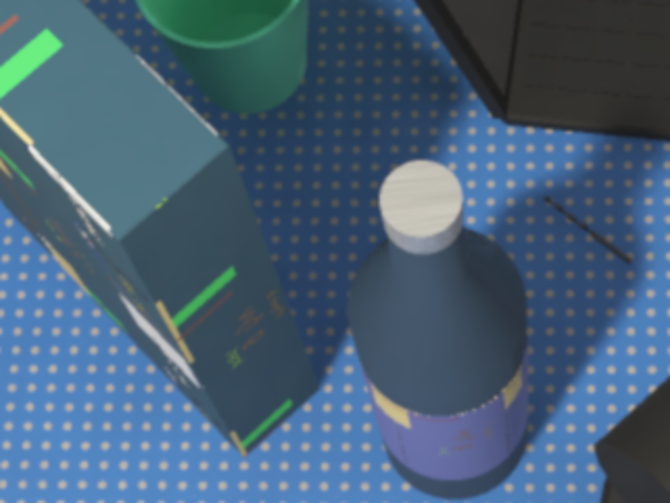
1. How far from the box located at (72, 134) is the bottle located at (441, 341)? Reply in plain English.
Straight-line distance, the bottle located at (441, 341) to the box located at (72, 134): 17cm.
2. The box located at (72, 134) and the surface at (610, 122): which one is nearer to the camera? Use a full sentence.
Weighing the box located at (72, 134) against the surface at (610, 122) for camera distance, the nearer is the box located at (72, 134).
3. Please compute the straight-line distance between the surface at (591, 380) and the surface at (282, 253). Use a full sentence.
As the crow flies, the surface at (591, 380) to the surface at (282, 253) is 18cm.
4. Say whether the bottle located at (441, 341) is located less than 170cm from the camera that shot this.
Yes.
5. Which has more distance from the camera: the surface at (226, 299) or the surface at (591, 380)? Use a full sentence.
In terms of distance to the camera, between the surface at (591, 380) and the surface at (226, 299) the larger belongs to the surface at (591, 380).
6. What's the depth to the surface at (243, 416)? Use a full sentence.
The surface at (243, 416) has a depth from the camera of 90cm.
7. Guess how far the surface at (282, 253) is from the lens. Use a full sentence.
The range from the camera to the surface at (282, 253) is 99cm.
